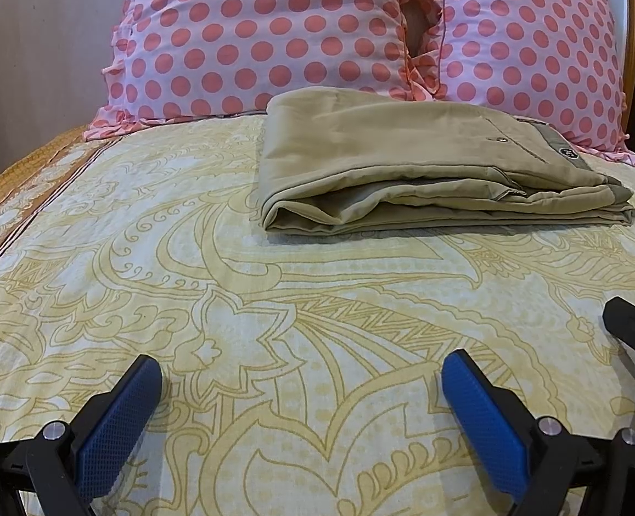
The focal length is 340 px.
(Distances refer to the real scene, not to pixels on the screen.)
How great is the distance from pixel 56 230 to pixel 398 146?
0.271 m

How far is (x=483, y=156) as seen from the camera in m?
0.245

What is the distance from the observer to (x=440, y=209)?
187 mm

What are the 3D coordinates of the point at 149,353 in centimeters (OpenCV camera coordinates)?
(-6.7, 3.8, 12.1)

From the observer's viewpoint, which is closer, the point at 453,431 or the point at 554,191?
the point at 453,431

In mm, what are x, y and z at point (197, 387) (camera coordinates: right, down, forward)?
(-43, 47, 110)

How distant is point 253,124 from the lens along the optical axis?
0.363m

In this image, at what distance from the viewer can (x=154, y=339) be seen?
126 mm

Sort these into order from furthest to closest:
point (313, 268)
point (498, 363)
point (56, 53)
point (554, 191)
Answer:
point (56, 53) → point (554, 191) → point (313, 268) → point (498, 363)

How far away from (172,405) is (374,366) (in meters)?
0.074

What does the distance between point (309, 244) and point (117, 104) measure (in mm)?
464

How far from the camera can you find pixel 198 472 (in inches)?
3.31

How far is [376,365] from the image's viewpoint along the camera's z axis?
0.393 feet

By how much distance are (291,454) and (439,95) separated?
1.616 ft

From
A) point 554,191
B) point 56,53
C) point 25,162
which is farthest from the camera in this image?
point 56,53

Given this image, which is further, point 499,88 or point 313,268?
point 499,88

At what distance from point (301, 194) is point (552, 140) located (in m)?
0.325

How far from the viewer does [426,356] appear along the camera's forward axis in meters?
0.122

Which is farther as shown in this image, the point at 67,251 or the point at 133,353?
the point at 67,251

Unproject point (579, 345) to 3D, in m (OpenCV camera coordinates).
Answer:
(0.123, 0.040, 0.120)

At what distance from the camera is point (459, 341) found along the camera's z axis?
0.127 metres

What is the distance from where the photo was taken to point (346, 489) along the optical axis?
82mm

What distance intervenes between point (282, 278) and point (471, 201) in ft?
0.379
